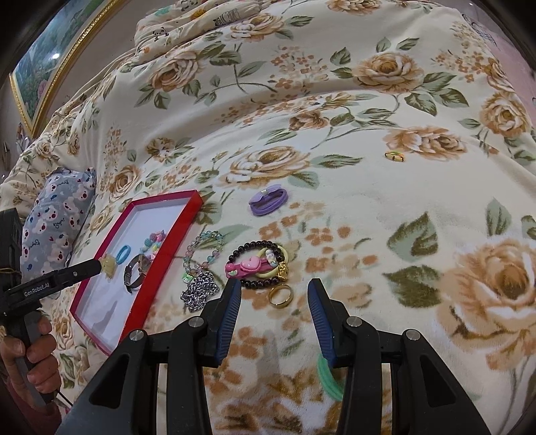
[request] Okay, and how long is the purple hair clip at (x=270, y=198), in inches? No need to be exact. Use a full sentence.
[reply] A ruler laid along the purple hair clip at (x=270, y=198) would read about 2 in.
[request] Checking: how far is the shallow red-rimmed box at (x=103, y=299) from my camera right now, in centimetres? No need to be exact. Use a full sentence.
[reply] The shallow red-rimmed box at (x=103, y=299) lies at roughly 26 cm from the camera.
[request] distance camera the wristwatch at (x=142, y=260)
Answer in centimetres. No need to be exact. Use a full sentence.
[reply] The camera is separated from the wristwatch at (x=142, y=260) by 26 cm.
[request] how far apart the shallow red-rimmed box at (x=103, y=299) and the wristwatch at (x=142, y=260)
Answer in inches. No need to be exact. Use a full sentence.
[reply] Taking depth into account, the shallow red-rimmed box at (x=103, y=299) and the wristwatch at (x=142, y=260) are 5 in apart.
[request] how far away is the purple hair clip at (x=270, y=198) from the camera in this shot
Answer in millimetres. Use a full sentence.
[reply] The estimated depth of the purple hair clip at (x=270, y=198) from the camera is 262 mm.
